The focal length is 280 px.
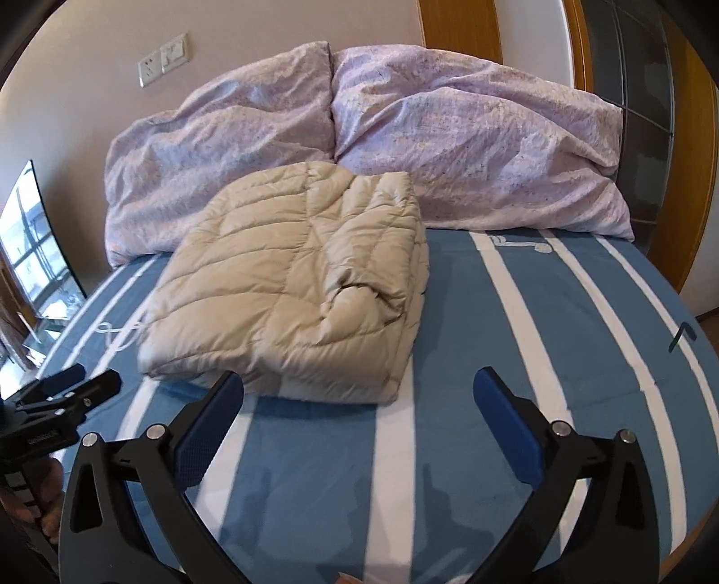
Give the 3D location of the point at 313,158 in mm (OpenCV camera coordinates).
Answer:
(-79, -235, 442)

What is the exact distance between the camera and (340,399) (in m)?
0.201

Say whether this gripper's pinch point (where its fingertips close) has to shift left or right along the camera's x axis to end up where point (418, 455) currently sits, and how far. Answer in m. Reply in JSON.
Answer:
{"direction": "right", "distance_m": 0.041}

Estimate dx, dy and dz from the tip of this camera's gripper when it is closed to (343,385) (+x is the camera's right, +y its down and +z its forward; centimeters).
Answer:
(-1.2, 3.1, 6.2)

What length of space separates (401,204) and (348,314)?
0.493 ft

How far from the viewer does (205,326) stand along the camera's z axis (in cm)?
17.7

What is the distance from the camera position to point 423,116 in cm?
34.4

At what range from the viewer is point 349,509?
14.2 centimetres

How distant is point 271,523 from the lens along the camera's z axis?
133 millimetres

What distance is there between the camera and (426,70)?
324mm

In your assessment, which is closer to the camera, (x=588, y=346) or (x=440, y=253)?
(x=588, y=346)

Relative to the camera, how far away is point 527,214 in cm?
36.6

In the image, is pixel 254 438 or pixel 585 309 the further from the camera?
pixel 585 309

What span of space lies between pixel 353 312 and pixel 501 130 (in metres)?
0.361

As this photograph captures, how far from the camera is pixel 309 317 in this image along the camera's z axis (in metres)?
0.183

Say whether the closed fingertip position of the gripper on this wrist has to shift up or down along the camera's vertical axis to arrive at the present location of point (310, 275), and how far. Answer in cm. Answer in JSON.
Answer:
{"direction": "up", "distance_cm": 5.0}

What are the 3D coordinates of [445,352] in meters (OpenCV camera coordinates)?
(0.078, 0.055, 0.237)

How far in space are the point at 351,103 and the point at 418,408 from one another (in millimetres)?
432

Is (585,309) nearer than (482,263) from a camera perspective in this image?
Yes

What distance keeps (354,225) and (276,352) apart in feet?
0.443

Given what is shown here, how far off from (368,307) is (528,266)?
0.870 ft

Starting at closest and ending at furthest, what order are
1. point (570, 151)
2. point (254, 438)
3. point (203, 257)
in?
1. point (254, 438)
2. point (203, 257)
3. point (570, 151)

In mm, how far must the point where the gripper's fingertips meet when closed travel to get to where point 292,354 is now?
56

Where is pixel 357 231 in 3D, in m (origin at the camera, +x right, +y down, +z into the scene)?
(0.000, -0.053, 0.238)

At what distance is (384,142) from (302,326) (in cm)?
34.1

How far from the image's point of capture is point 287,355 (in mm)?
166

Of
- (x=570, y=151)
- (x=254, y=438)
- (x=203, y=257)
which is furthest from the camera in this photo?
(x=570, y=151)
